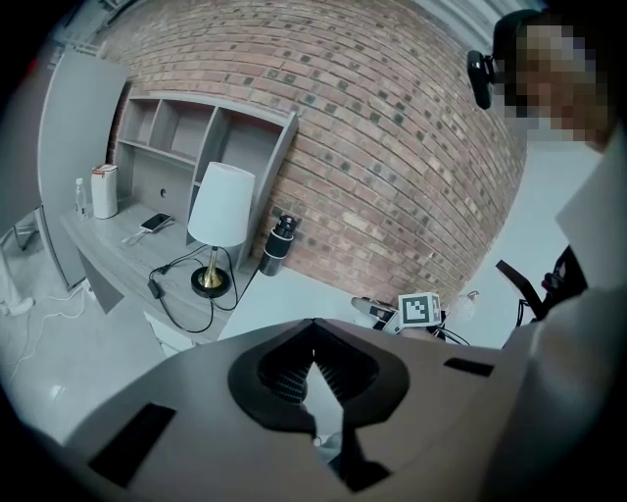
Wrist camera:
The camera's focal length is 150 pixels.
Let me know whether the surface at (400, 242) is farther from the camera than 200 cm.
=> No.
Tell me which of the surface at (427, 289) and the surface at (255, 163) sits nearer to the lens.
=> surface at (255, 163)
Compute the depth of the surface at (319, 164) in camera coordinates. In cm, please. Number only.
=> 52.8
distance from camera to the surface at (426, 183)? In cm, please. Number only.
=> 53.2
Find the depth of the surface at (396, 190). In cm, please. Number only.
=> 55.4
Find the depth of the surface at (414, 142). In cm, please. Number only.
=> 46.7
